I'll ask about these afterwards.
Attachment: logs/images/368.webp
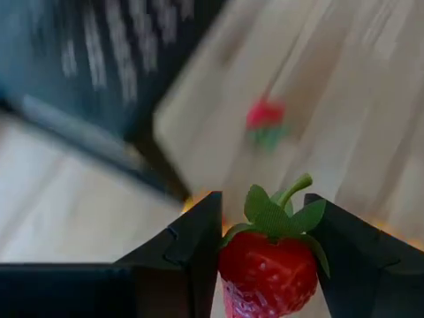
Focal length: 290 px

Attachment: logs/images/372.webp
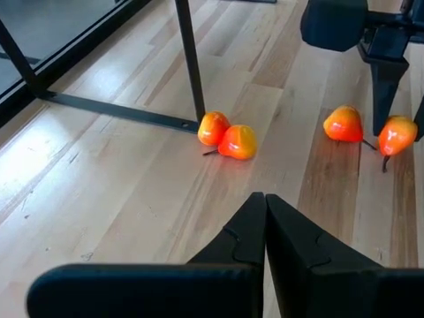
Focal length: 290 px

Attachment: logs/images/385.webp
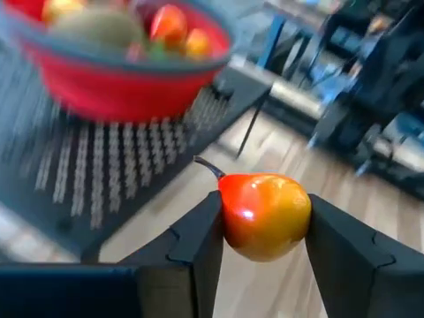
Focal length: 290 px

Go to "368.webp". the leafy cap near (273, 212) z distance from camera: 9.1 centimeters
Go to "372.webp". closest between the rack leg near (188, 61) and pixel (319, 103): the rack leg near (188, 61)
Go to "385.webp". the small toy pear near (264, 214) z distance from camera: 8.1 centimeters
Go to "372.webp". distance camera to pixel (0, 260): 22.4 centimeters
